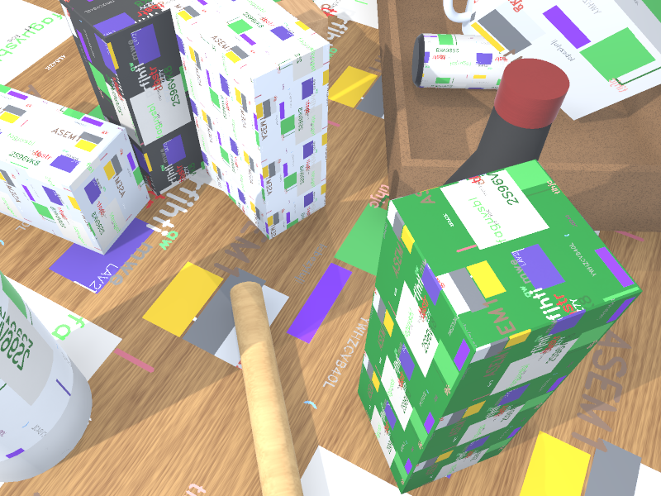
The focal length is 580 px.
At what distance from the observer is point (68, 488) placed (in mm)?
373

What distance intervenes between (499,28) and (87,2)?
330 millimetres

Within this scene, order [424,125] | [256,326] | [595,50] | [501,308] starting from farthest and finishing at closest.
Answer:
[424,125] → [595,50] → [256,326] → [501,308]

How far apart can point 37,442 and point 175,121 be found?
0.858ft

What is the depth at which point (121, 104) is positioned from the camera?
445 millimetres

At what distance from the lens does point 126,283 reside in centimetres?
46.5

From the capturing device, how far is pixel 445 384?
24.0 centimetres

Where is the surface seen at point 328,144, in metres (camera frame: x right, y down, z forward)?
(-0.002, -0.102, 0.563)

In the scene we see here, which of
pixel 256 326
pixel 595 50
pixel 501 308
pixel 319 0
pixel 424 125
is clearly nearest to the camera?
pixel 501 308

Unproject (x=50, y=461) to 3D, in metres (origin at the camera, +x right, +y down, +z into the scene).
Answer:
(-0.182, 0.139, 0.374)

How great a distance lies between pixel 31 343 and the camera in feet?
1.041

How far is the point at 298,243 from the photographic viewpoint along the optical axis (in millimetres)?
492

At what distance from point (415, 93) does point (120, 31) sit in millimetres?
317

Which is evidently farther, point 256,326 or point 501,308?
point 256,326

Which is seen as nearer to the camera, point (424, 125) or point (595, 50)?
point (595, 50)

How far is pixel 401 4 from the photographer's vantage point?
0.704 metres

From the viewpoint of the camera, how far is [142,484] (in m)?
0.375

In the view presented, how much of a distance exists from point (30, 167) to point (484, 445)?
14.39 inches

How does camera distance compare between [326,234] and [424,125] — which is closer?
[326,234]

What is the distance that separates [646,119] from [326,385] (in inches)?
16.09

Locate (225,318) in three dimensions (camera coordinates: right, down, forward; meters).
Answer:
(-0.082, 0.055, 0.448)

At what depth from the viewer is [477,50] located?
571mm

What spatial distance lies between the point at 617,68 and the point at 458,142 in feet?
0.492
